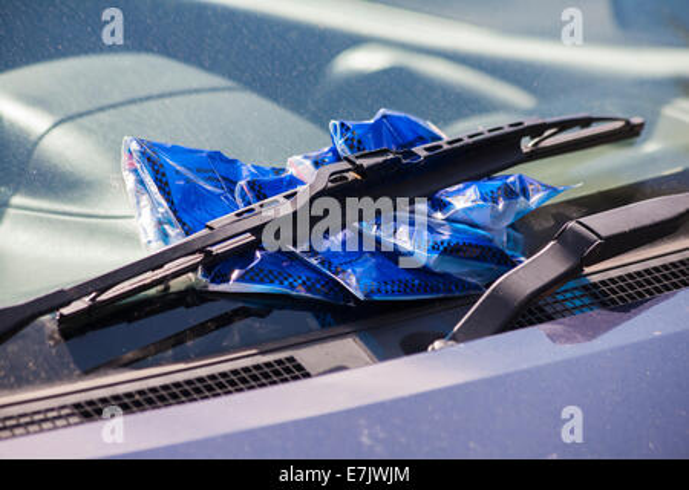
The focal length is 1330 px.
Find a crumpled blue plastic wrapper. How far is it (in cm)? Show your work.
Location: (337, 271)
Opposite edges: (132, 198), (518, 238)
Apparent span = √((518 − 132)² + (238 − 198)²) = 388 px
Real span ≈ 27.0 cm
Distance from the camera = focal length × real span / apparent span = 1330 × 27.0 / 388 = 92.6 cm
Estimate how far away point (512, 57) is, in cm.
114.1
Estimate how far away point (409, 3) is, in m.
1.16
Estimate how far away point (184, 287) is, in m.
0.88
